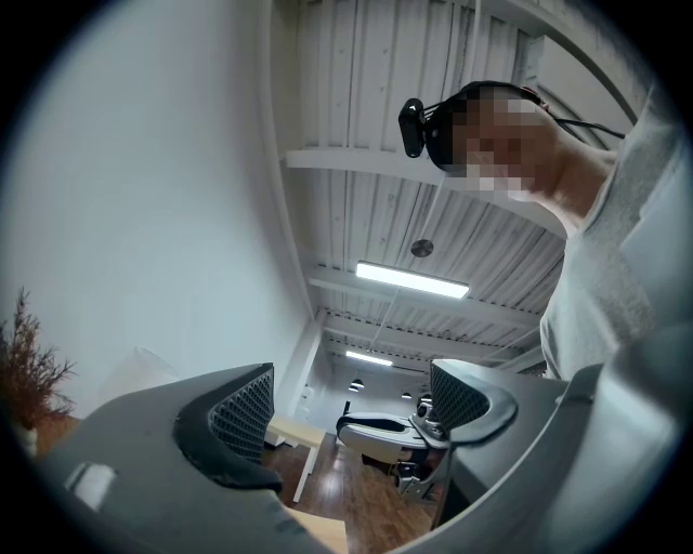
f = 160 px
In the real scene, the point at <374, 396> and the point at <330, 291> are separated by 341.8cm, point to point.
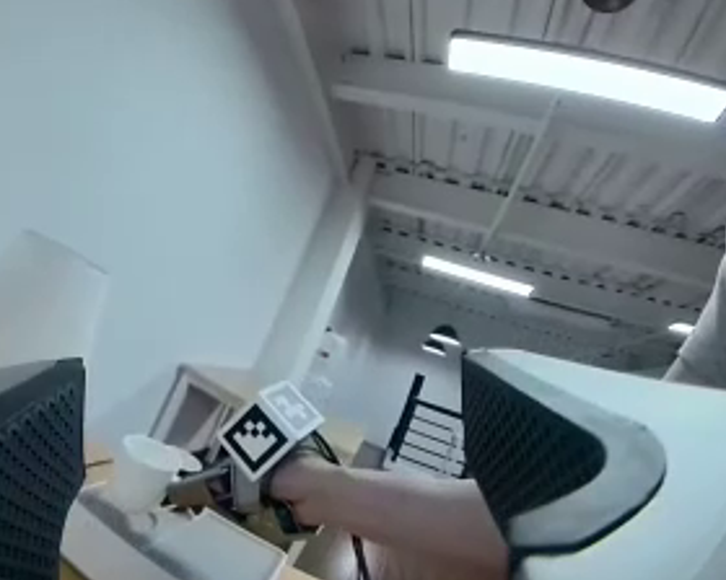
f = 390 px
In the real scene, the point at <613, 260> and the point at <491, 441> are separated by 388.8cm, point to point.
